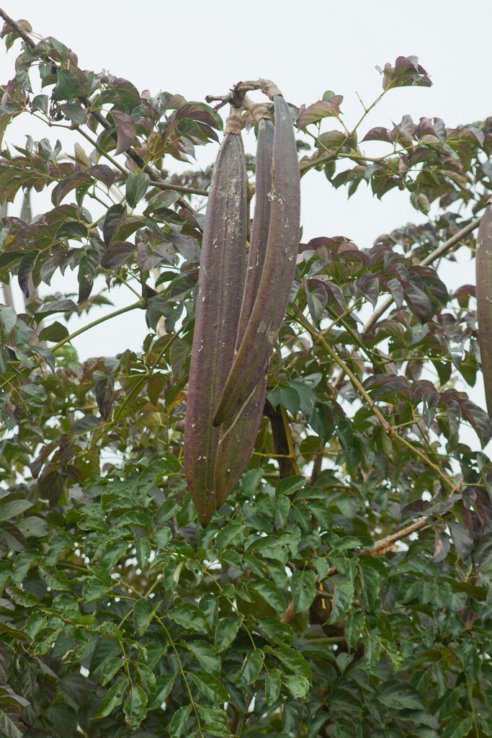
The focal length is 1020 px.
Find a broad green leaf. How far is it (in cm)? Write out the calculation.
Position in the image: (302, 588)
Edges: (301, 611), (303, 569)
Span in pixels = sqrt((303 - 301)^2 + (611 - 569)^2) = 42 px
True span: about 7.9 cm
Depth = focal length * true span / span in pixels = 1020 * 7.9 / 42 = 191.9 cm
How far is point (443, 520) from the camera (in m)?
2.038
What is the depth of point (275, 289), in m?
1.358
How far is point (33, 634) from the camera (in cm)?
180.8
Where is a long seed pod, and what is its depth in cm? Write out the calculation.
Position in the image: (216, 314)
Edges: (202, 524), (237, 111)
Span in pixels = sqrt((237 - 202)^2 + (524 - 111)^2) = 414 px
True span: about 58.2 cm
Depth = focal length * true span / span in pixels = 1020 * 58.2 / 414 = 143.4 cm
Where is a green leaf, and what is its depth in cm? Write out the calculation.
Position in the image: (135, 706)
Edges: (133, 728), (137, 684)
Span in pixels = sqrt((137 - 133)^2 + (728 - 684)^2) = 44 px
True span: about 7.5 cm
Depth = focal length * true span / span in pixels = 1020 * 7.5 / 44 = 173.9 cm
